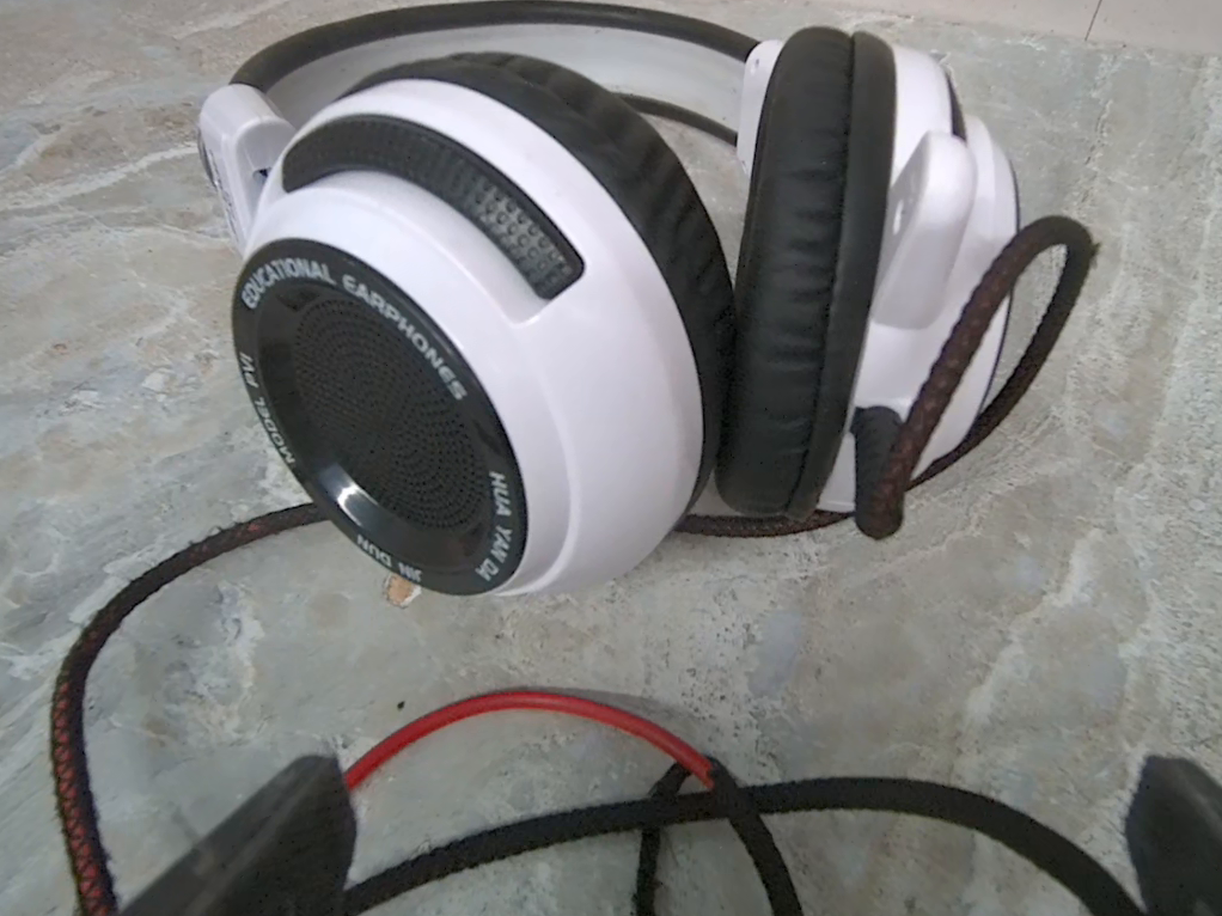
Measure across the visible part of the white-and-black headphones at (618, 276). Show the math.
True span ≈ 14.7 cm
Edges: (232, 342), (1021, 208)
Span in pixels = √((1021 − 232)² + (342 − 208)²) = 800 px
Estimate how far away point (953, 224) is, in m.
0.118
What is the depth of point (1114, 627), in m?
0.194
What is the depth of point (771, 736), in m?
0.170
